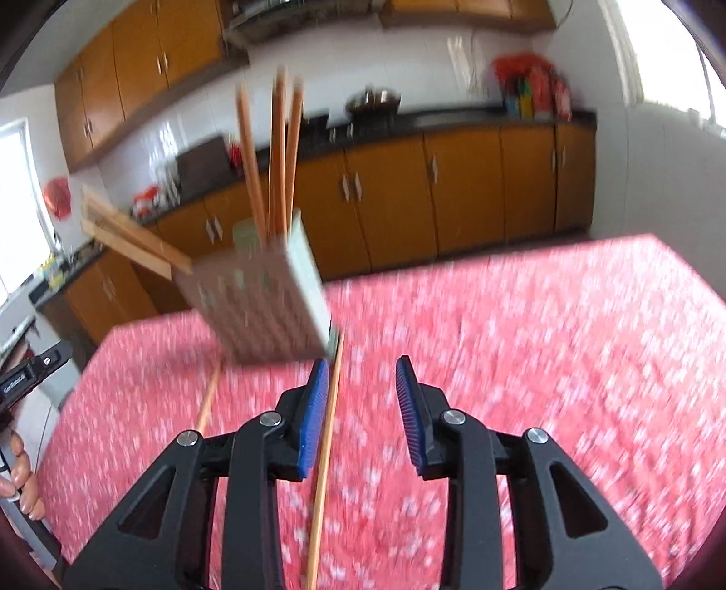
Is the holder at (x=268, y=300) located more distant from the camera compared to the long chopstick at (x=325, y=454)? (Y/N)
Y

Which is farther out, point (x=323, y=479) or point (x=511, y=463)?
point (x=323, y=479)

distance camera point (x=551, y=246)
145.4 cm

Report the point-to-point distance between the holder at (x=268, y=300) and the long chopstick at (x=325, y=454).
14.6 cm

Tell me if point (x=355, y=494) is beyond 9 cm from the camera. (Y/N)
Y

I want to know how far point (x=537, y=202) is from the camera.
134.4 cm

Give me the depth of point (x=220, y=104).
141.0 cm

